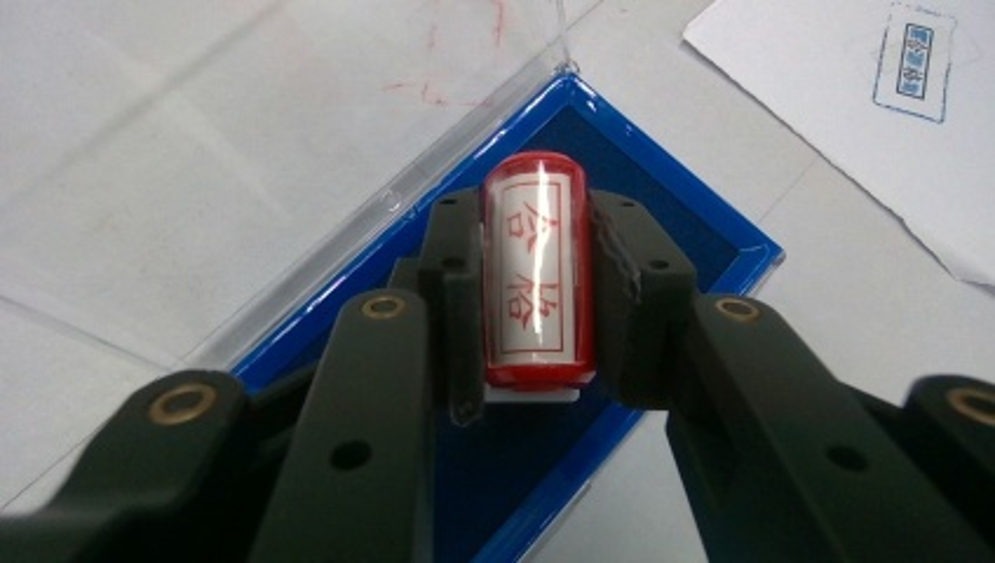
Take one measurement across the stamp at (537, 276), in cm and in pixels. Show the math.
Actual size ~ 5.0 cm
Endpoints: (534, 151), (540, 392)
Size in the image = sqrt((540 - 534)**2 + (392 - 151)**2) = 241 px
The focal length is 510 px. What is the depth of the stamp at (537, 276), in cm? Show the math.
Depth = focal length * actual size / size in the image = 510 * 5.0 / 241 = 10.6 cm
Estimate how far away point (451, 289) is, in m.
0.084
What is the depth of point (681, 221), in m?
0.144
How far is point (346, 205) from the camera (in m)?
0.156
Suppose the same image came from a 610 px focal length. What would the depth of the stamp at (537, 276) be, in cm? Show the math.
Depth = focal length * actual size / size in the image = 610 * 5.0 / 241 = 12.7 cm
